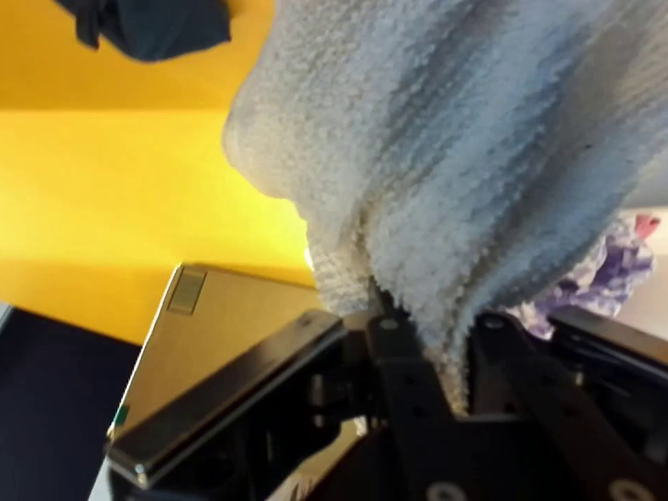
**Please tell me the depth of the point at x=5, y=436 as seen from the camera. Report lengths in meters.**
The estimated depth of the point at x=5, y=436 from the camera is 2.086 m.

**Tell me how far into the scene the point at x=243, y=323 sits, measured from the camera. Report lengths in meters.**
The camera is separated from the point at x=243, y=323 by 0.745 m.

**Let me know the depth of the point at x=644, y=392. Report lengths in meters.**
The point at x=644, y=392 sits 0.111 m from the camera.

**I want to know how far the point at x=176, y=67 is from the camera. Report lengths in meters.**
The camera is separated from the point at x=176, y=67 by 0.468 m.

